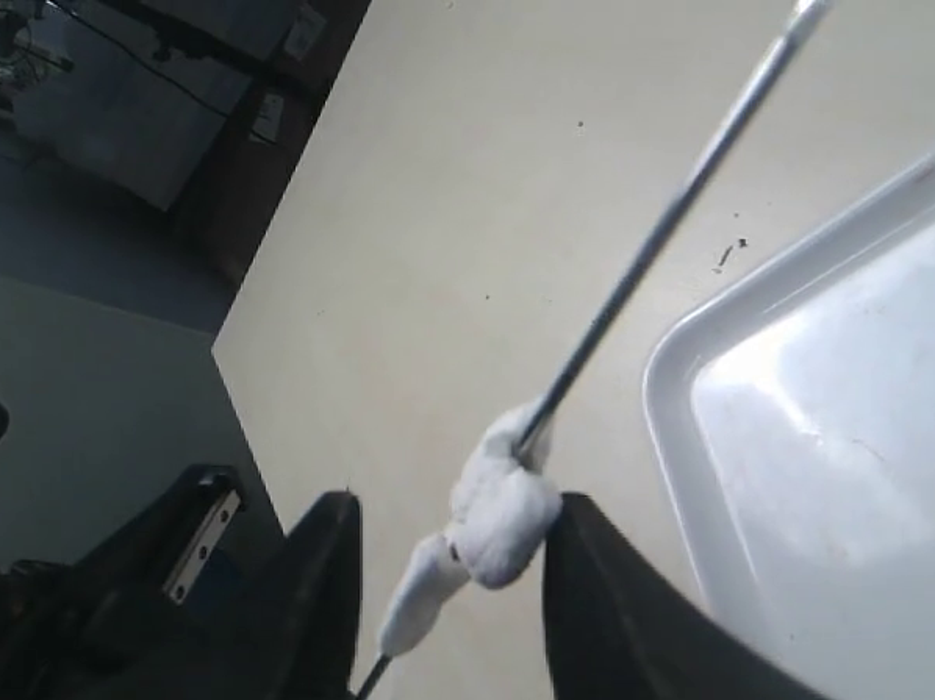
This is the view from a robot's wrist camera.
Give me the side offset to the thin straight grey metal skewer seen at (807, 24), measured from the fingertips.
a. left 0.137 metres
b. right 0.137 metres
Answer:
b.
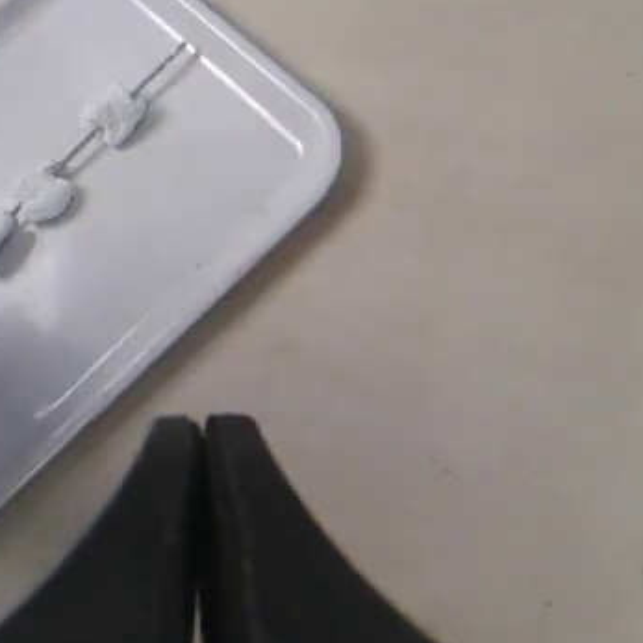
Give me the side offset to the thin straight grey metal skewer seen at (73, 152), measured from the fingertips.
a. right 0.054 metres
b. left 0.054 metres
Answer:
b.
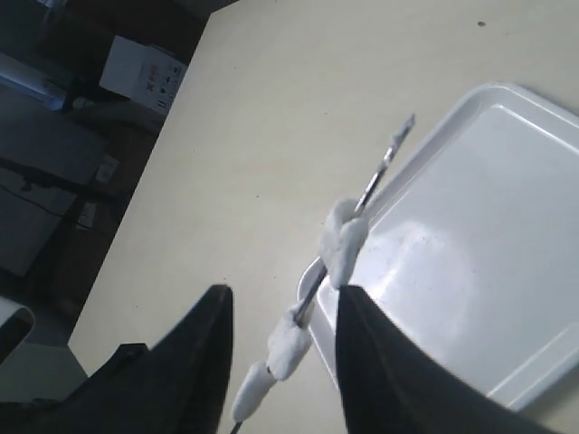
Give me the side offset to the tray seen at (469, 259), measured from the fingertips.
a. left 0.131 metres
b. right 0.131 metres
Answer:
b.
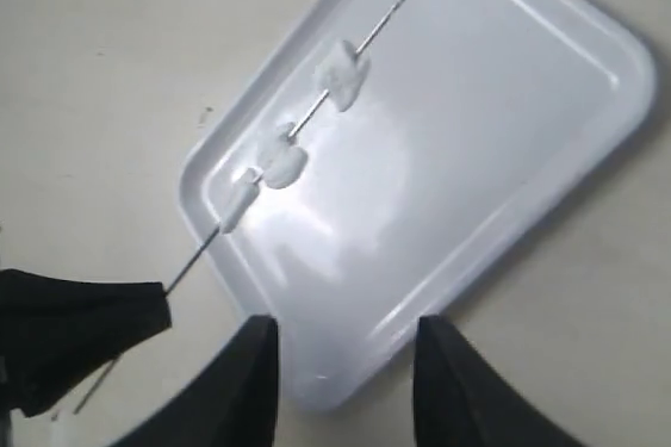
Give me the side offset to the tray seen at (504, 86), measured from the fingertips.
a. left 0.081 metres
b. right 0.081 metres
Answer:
b.
